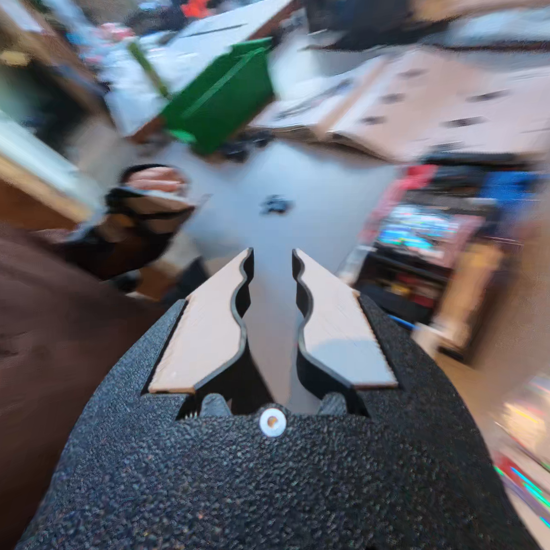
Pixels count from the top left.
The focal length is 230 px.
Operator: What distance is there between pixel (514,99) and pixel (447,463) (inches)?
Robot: 18.2 inches
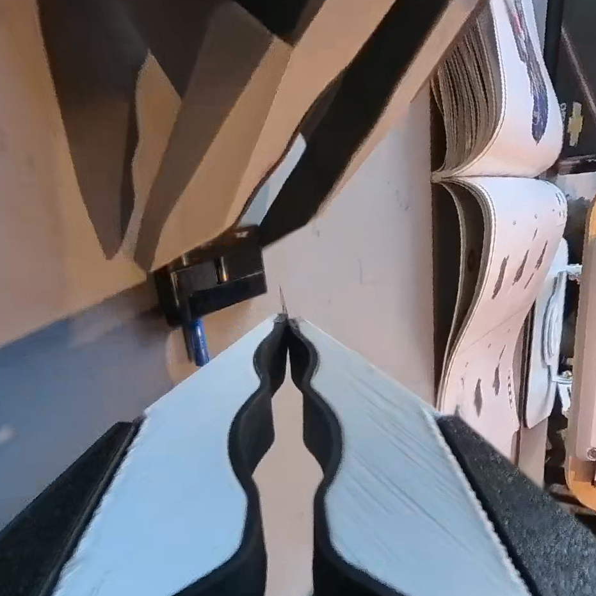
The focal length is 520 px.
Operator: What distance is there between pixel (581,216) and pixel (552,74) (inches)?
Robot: 8.6 inches
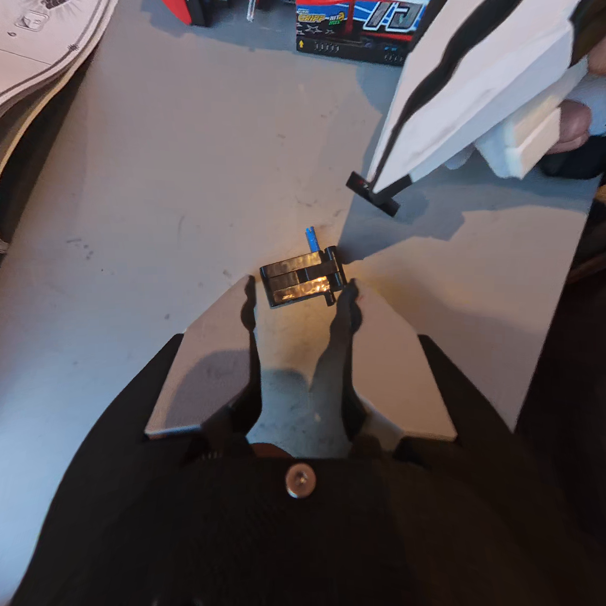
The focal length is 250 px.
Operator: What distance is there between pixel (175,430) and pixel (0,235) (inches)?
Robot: 7.4 inches
